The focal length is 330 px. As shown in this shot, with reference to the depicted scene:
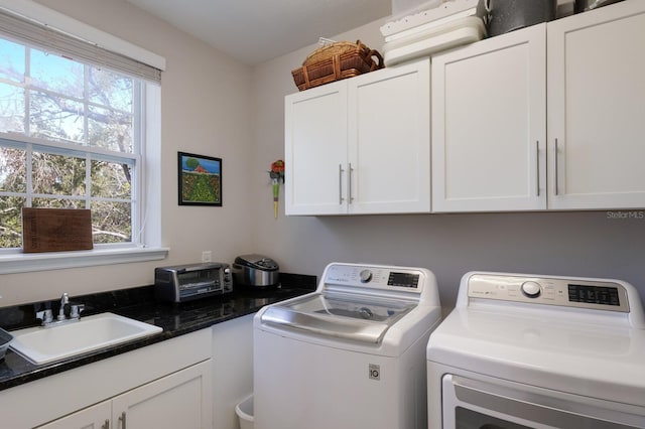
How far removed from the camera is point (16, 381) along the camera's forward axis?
39.4 inches

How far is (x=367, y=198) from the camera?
1749 mm

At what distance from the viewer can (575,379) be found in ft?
2.92

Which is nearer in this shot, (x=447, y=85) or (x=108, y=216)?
(x=447, y=85)

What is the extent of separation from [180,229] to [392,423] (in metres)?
1.69

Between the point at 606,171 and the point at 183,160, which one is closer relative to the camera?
the point at 606,171

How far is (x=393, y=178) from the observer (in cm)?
167

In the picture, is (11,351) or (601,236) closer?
(11,351)

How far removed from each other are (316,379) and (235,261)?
4.36 feet

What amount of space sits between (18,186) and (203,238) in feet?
3.30

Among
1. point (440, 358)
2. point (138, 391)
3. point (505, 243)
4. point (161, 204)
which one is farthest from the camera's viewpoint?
point (161, 204)

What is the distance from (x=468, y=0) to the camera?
1424 millimetres

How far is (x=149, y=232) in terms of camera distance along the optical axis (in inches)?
83.0

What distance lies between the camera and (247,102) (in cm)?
269

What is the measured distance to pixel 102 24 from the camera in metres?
1.78

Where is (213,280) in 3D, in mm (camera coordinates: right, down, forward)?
(-676, 408, 2047)

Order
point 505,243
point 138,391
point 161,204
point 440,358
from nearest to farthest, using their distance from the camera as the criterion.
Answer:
1. point 440,358
2. point 138,391
3. point 505,243
4. point 161,204

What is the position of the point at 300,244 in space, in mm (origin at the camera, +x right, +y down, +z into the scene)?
(-159, 218, 2430)

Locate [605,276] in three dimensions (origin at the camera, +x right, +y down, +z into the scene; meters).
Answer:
(1.25, 0.27, 1.46)

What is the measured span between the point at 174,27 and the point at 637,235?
274 cm

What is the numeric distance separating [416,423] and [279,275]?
143 centimetres

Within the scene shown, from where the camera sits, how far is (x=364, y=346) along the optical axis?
3.96 feet

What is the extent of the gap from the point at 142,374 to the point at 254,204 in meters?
1.55
